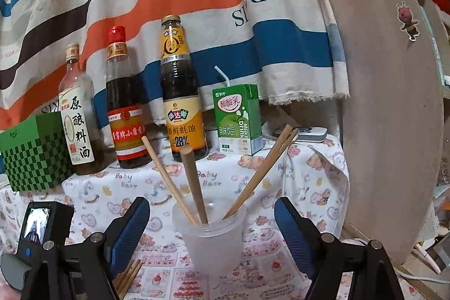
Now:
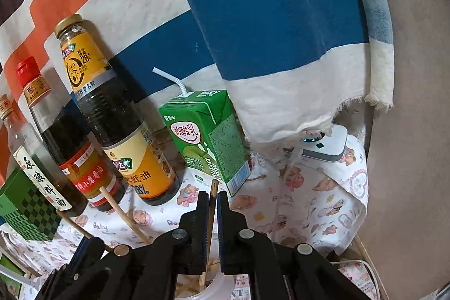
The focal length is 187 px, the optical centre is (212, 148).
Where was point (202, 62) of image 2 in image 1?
[241, 73]
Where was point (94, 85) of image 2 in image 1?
[182, 57]
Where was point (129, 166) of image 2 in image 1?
[184, 117]
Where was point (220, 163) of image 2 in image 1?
[250, 122]
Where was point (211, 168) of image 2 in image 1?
[242, 129]
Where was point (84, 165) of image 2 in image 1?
[135, 117]
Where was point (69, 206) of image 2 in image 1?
[92, 159]
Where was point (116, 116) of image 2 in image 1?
[188, 81]
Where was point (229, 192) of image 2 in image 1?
[251, 149]
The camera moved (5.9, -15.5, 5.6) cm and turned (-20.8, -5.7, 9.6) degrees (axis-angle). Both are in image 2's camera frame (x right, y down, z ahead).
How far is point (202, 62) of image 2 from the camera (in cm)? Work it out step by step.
In image 1: (241, 73)
Lens distortion: too large to triangulate
Estimated depth ≈ 18.5 cm
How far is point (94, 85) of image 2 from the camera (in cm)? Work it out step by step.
In image 1: (182, 57)
Lens distortion: too large to triangulate
Estimated depth ≈ 14.4 cm
